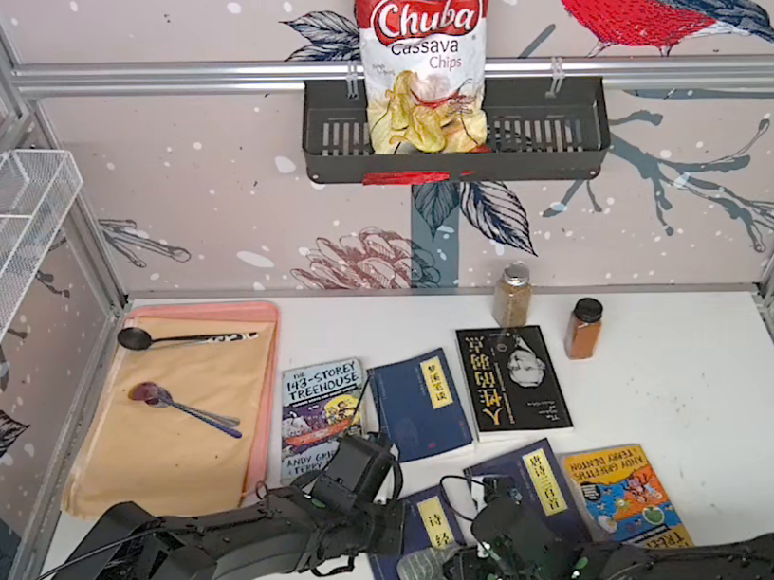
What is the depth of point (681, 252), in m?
1.234
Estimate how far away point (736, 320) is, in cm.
120.4
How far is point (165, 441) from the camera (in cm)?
104.0
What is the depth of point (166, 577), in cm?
47.2
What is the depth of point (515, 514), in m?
0.701
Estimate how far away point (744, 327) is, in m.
1.202
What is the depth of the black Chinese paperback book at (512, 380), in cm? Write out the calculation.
Edges: (468, 389), (555, 370)
Actual size ≈ 14.5 cm
Size in pixels = √((555 − 468)² + (389 − 370)²) = 89 px
Focal length ≈ 690 px
Depth = focal length × actual size / size in pixels = 690 × 14.5 / 89 = 112.4 cm
